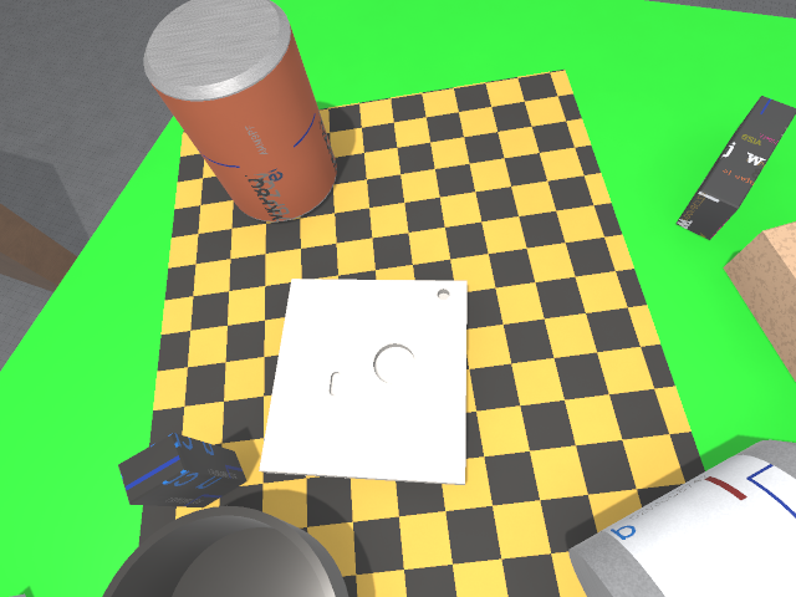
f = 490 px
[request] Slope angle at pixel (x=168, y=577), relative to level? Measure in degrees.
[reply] 83 deg
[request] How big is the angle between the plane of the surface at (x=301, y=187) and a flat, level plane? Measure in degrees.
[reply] 90 deg
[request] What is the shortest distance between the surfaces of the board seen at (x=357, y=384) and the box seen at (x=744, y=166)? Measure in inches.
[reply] 5.1 inches
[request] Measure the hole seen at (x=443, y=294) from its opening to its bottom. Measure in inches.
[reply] 0.2 inches
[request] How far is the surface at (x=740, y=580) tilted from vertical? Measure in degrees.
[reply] 85 deg
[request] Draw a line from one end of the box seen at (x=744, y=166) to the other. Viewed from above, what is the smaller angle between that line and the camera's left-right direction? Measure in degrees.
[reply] 52 deg
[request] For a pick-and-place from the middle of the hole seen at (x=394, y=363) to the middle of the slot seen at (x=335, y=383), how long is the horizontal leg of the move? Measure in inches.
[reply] 1.3 inches
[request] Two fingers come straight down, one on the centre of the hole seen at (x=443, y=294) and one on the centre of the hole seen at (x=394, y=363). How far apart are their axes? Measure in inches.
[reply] 1.9 inches
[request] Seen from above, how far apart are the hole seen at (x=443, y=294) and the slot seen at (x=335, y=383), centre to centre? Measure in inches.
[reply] 3.0 inches
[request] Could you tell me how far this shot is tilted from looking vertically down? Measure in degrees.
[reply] 25 deg
